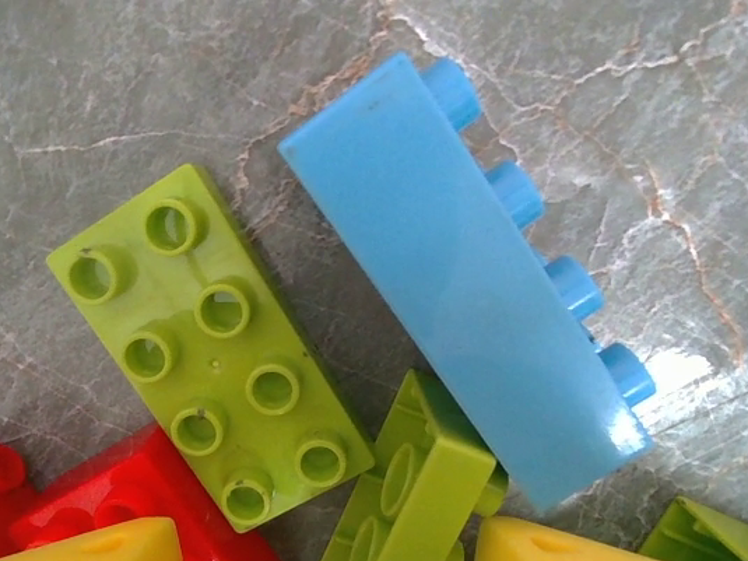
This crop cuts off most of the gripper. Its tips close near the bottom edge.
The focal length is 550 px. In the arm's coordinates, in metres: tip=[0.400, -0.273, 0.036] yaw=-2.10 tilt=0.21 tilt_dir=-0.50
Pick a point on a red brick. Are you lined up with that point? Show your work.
Red brick: at (87, 512)
Where the gripper would land: (325, 505)
Error right in the picture: about -0.044 m
Error up in the picture: about 0.002 m
Picture right, in the arm's axes = (cos(yaw), sin(yaw)) = (cos(-2.10), sin(-2.10)) = (-0.505, -0.863)
Picture up, in the arm's axes = (-sin(yaw), cos(yaw)) = (0.863, -0.505)
Move = error right * picture right + error up * picture up = -0.044 * (-0.505, -0.863) + 0.002 * (0.863, -0.505) = (0.024, 0.037) m
Goal = tip + move = (0.400, -0.273) + (0.024, 0.037) = (0.424, -0.236) m
Distance to move = sqrt(0.024^2 + 0.037^2) = 0.044 m
Lined up (within 0.02 m)? 0.044 >= 0.02, so no
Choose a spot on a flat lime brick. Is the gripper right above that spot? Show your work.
Flat lime brick: at (213, 343)
Where the gripper would land: (325, 505)
Error right in the picture: about -0.019 m
Error up in the picture: about 0.033 m
Picture right, in the arm's axes = (cos(yaw), sin(yaw)) = (cos(-2.10), sin(-2.10)) = (-0.505, -0.863)
Picture up, in the arm's axes = (-sin(yaw), cos(yaw)) = (0.863, -0.505)
Move = error right * picture right + error up * picture up = -0.019 * (-0.505, -0.863) + 0.033 * (0.863, -0.505) = (0.038, 0.000) m
Goal = tip + move = (0.400, -0.273) + (0.038, 0.000) = (0.438, -0.273) m
Distance to move = sqrt(0.038^2 + 0.000^2) = 0.038 m
Lined up (within 0.02 m)? 0.038 >= 0.02, so no
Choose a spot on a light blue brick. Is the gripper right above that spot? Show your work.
Light blue brick: at (464, 280)
Where the gripper would land: (325, 505)
Error right in the picture: about 0.019 m
Error up in the picture: about 0.046 m
Picture right, in the arm's axes = (cos(yaw), sin(yaw)) = (cos(-2.10), sin(-2.10)) = (-0.505, -0.863)
Picture up, in the arm's axes = (-sin(yaw), cos(yaw)) = (0.863, -0.505)
Move = error right * picture right + error up * picture up = 0.019 * (-0.505, -0.863) + 0.046 * (0.863, -0.505) = (0.030, -0.040) m
Goal = tip + move = (0.400, -0.273) + (0.030, -0.040) = (0.430, -0.313) m
Distance to move = sqrt(0.030^2 + (-0.040)^2) = 0.050 m
Lined up (within 0.02 m)? 0.050 >= 0.02, so no
